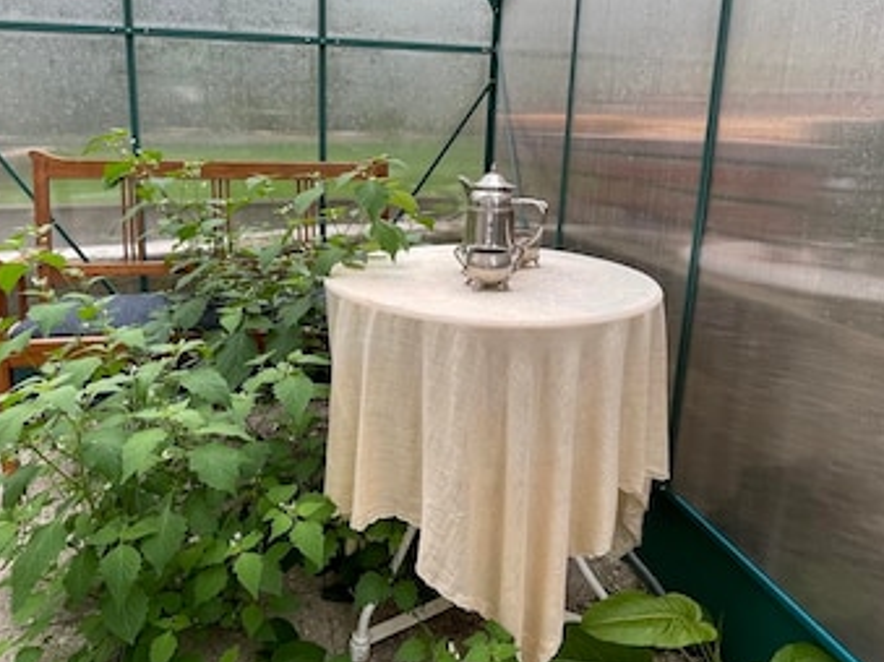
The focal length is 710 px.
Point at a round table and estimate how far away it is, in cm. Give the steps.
Location: (499, 423)
Edge pixels: (426, 246), (556, 647)
Span in pixels = √((556 - 426)² + (647 - 246)²) = 422 px
True span ≈ 72.7 cm
Distance = focal length × true span / span in pixels = 710 × 72.7 / 422 = 122.3 cm
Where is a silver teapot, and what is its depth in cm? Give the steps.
Location: (499, 230)
Edge pixels: (494, 287), (501, 175)
Span in pixels = √((501 - 494)² + (287 - 175)²) = 112 px
True span ≈ 21.3 cm
Distance = focal length × true span / span in pixels = 710 × 21.3 / 112 = 135.0 cm
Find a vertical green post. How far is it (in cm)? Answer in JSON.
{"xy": [705, 162], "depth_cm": 154.0}
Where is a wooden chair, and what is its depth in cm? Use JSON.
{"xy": [123, 254], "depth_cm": 253.3}
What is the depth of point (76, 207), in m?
2.511
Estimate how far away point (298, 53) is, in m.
2.684
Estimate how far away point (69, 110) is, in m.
2.481
